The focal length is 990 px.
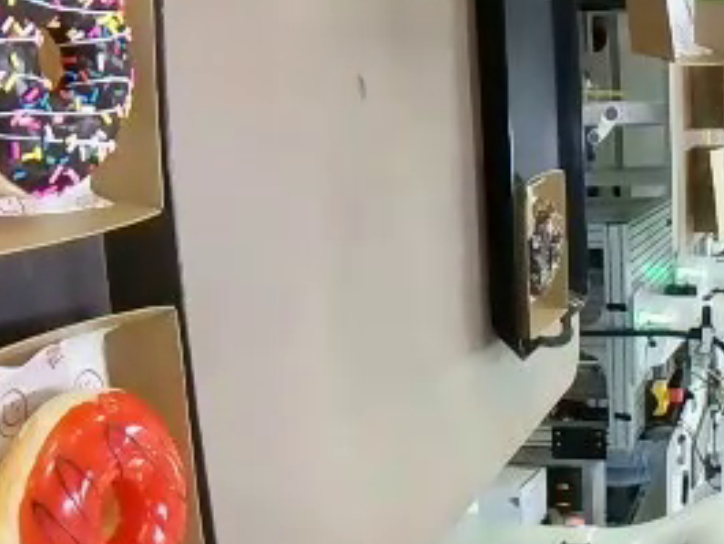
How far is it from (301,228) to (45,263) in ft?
0.736

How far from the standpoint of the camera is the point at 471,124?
85.8cm

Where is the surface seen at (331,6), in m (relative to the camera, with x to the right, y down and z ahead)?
(-0.022, -0.168, 0.616)

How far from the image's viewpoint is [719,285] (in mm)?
2772

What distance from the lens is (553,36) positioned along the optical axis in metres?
1.006

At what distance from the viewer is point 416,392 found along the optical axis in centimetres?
73.9

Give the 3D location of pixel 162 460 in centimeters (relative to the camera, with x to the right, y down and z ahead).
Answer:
(-8.0, 7.3, 38.2)

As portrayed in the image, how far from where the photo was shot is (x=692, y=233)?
99.26 inches

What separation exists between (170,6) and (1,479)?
23.8cm

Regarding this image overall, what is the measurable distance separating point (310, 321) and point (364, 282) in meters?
0.078

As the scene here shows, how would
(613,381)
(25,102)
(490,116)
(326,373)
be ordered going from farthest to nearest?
(613,381)
(490,116)
(326,373)
(25,102)

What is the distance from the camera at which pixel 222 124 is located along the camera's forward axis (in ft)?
1.662

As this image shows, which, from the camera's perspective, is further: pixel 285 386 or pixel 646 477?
pixel 646 477

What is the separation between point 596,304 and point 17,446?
2423 mm

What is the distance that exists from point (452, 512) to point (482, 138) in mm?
329

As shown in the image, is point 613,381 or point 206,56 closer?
point 206,56

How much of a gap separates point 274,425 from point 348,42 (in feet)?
0.828

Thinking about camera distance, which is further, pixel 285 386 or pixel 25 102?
pixel 285 386

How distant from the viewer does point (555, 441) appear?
2711mm

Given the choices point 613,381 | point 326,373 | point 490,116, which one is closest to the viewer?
point 326,373

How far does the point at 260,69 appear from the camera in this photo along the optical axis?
21.20 inches

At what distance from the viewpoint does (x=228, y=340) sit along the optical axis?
0.506m

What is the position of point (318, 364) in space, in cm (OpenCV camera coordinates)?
(-2.7, 5.6, 59.7)
